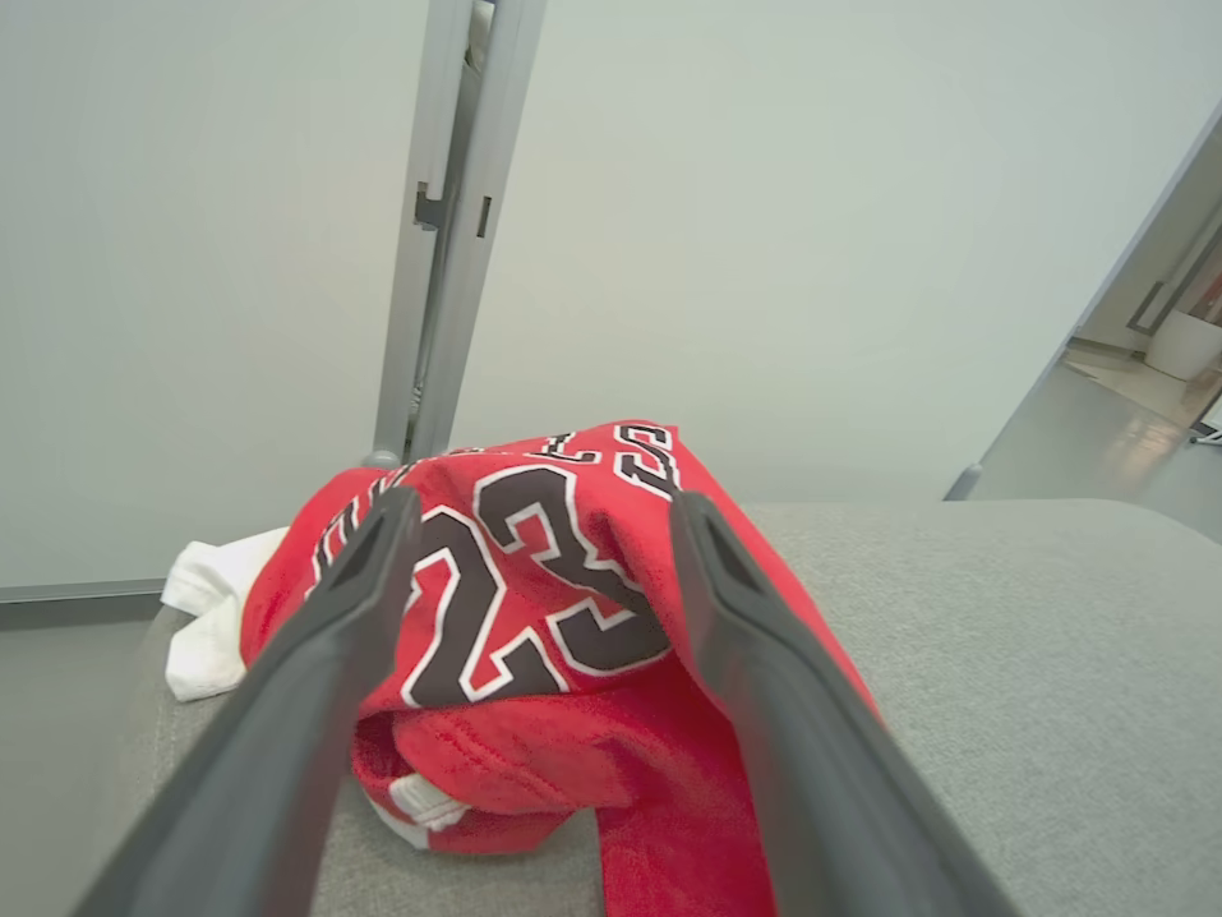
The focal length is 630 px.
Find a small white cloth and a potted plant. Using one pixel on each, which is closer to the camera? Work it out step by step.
Small white cloth: at (212, 574), depth ≈ 29.9 cm
Potted plant: at (1189, 327), depth ≈ 343.7 cm
Comparison: 29.9 < 343.7
Answer: small white cloth
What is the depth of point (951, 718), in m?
0.319
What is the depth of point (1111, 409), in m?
2.794
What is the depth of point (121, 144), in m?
0.430
